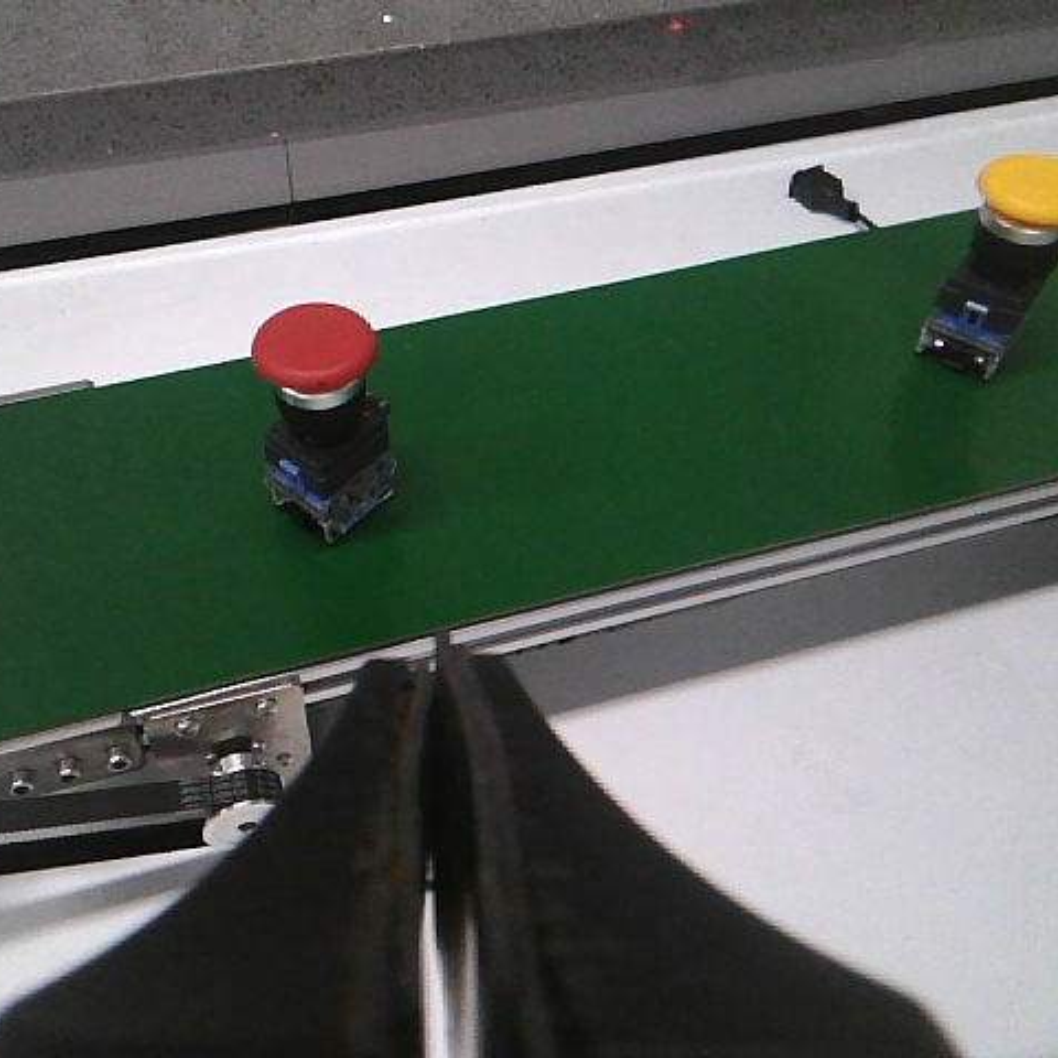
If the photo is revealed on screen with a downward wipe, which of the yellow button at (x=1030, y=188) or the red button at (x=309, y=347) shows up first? The yellow button.
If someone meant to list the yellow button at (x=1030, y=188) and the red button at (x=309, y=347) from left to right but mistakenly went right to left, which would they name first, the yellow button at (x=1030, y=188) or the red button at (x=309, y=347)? The yellow button.
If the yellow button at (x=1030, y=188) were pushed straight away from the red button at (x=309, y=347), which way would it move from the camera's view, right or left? Right.
